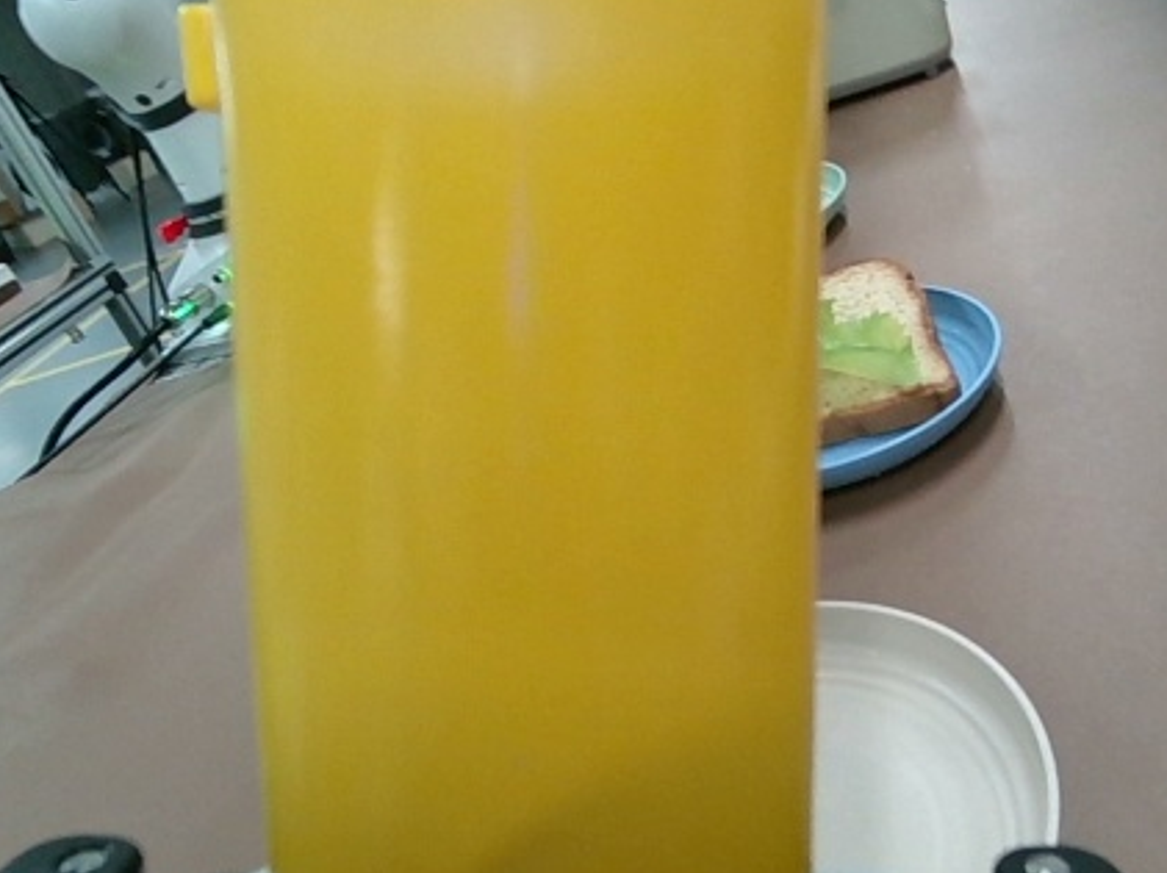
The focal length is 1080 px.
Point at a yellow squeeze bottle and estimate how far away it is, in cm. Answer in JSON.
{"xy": [508, 37], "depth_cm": 7.1}
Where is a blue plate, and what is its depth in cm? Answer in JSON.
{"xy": [971, 331], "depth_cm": 59.1}
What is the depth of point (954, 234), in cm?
75.7
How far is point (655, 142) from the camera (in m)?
0.074
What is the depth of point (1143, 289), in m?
0.604
